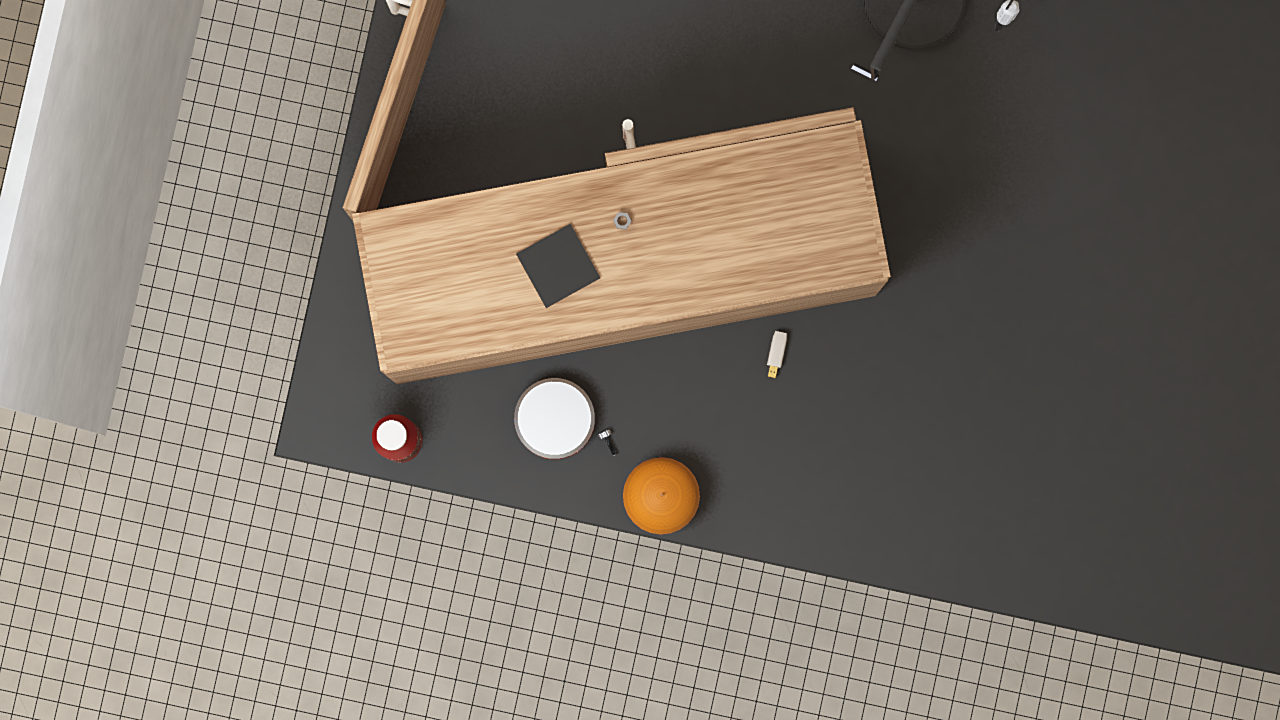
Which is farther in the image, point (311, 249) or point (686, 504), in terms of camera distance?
point (311, 249)

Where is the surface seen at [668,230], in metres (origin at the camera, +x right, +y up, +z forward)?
(0.029, 0.131, 3.829)

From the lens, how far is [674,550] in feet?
15.841

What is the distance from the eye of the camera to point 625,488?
156.21 inches

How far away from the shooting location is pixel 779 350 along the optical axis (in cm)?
401.3

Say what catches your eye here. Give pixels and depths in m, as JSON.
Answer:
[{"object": "bottle", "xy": [397, 438], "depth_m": 3.871}, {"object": "plug", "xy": [776, 352], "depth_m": 4.013}]

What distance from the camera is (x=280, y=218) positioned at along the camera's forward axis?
4.853 m

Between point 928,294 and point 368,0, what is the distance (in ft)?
3.727

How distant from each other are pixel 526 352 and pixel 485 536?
3.160ft

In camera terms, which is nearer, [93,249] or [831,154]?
[831,154]

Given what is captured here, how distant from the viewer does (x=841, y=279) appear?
3826 mm

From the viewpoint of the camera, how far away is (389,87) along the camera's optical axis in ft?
12.589

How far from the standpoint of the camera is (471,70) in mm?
4043

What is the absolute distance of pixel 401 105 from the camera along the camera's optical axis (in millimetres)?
3933

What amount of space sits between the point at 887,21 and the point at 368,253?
2.063 feet

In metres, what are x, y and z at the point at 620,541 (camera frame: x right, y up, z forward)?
(-0.025, -0.231, 4.829)

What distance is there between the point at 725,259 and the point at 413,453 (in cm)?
40.2

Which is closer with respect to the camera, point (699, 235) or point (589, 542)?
point (699, 235)
